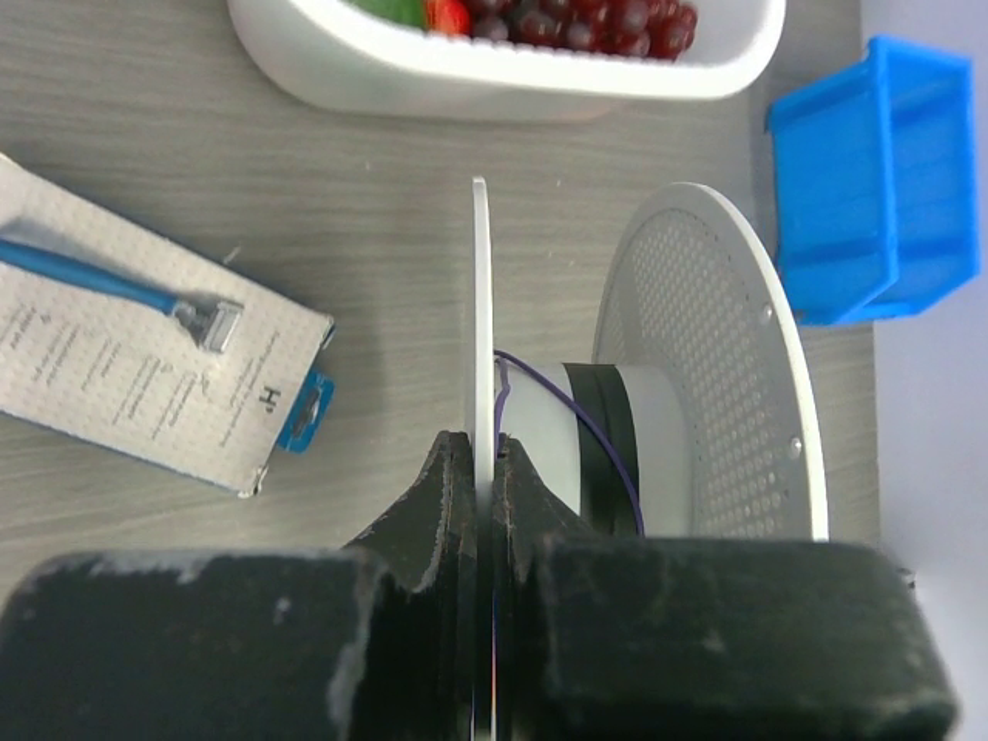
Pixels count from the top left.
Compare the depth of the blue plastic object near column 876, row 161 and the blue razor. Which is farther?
the blue plastic object
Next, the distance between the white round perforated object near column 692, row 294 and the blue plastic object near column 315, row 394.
approx. 263mm
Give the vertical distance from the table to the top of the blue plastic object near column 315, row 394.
approx. 18mm
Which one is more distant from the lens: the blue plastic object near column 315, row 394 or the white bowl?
the blue plastic object
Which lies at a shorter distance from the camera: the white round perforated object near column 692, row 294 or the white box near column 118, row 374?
the white round perforated object
